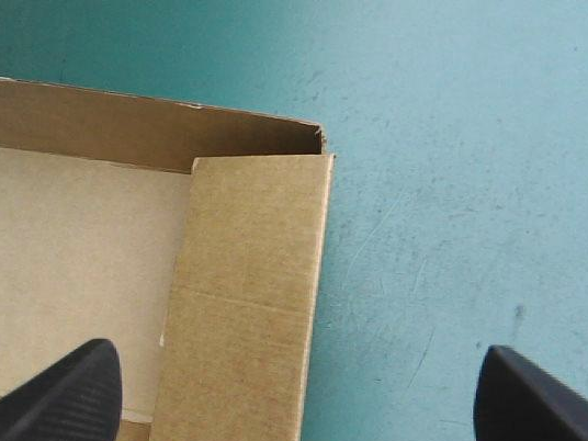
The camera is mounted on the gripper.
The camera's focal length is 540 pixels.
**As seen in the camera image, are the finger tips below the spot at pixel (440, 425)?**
No

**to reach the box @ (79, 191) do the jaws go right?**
No

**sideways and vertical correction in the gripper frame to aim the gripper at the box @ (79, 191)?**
16.4 cm to the left; 3.9 cm down

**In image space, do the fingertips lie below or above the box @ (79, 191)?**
Below

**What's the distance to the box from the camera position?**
41.0 cm

